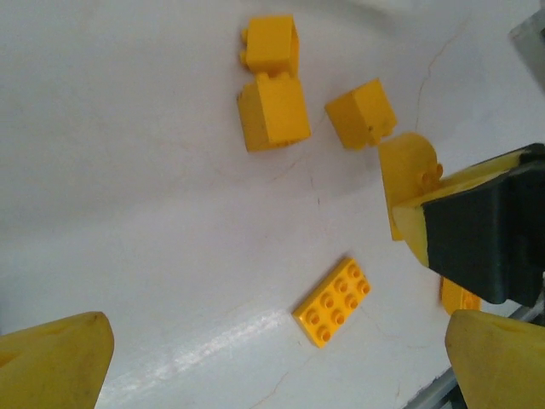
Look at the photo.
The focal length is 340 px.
Tell me which of the yellow lego at pixel column 329, row 304 and the yellow brick at pixel column 271, row 102 is more distant from the lens. Reply in plain English. Answer: The yellow lego is deeper.
Please, the length of the yellow lego at pixel column 329, row 304? Reply in plain English. Answer: Roughly 2.5 inches.
